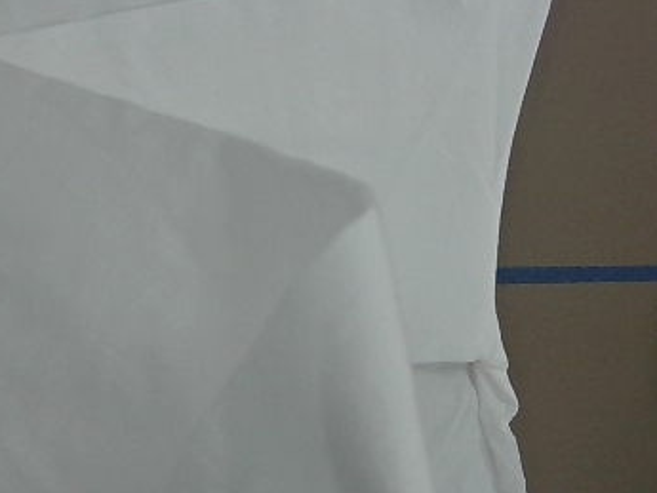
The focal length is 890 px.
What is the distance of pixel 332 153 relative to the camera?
463 millimetres

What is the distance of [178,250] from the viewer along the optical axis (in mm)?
278

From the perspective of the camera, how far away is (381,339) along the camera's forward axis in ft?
0.647

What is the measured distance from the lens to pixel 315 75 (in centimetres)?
45.8

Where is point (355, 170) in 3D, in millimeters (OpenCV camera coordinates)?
(14, -40, 469)

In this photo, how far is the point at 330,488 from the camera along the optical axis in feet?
0.629

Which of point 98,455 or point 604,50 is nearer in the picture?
point 98,455

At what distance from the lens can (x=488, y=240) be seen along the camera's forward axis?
1.642 ft

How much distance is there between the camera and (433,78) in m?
0.482

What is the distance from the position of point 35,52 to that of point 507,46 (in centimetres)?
25.0

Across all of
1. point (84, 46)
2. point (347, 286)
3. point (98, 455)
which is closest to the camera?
point (347, 286)

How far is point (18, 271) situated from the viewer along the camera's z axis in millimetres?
292

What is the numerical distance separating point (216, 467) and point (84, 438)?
0.072 meters

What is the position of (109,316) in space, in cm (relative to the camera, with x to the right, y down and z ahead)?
(-6.8, 2.2, 27.9)

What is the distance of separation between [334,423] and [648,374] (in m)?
0.417

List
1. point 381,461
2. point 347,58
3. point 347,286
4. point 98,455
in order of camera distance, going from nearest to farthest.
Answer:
1. point 381,461
2. point 347,286
3. point 98,455
4. point 347,58

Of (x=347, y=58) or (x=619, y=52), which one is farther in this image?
(x=619, y=52)

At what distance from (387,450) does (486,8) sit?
36.2 cm

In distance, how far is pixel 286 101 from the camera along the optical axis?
1.484 feet

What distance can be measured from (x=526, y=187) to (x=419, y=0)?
0.407ft

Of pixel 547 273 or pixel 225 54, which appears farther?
pixel 547 273

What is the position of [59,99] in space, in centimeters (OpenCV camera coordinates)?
(-9.2, -5.0, 31.1)

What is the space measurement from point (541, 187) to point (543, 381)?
0.117m
